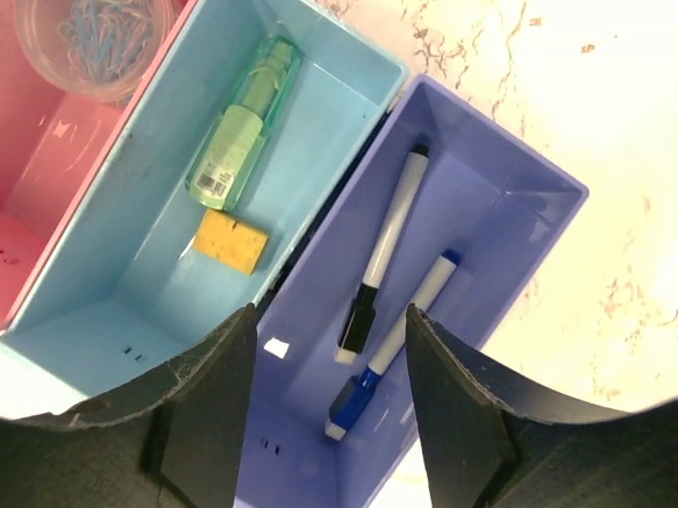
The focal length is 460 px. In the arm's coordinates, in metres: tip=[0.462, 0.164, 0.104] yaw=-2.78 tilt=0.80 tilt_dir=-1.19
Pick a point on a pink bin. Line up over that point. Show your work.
Pink bin: pixel (40, 141)
Spot straight below the gripper: (335, 285)
Offset right in the image ≈ -0.151 m
Offset up in the image ≈ 0.074 m
Image right, in the arm's axes = (cos(yaw), sin(yaw)) = (cos(-2.78), sin(-2.78)) = (-0.935, -0.354)
Image up, in the arm's axes = (-sin(yaw), cos(yaw)) = (0.354, -0.935)
Move = offset right × image right + offset up × image up = -0.151 × (-0.935, -0.354) + 0.074 × (0.354, -0.935) = (0.167, -0.016) m
Goal = tip + move = (0.462, 0.164) + (0.167, -0.016) = (0.629, 0.148) m
Length of the move = √(0.167² + (-0.016)²) = 0.168 m
Already lined up (within 0.02 m)? 0.168 ≥ 0.02, so no
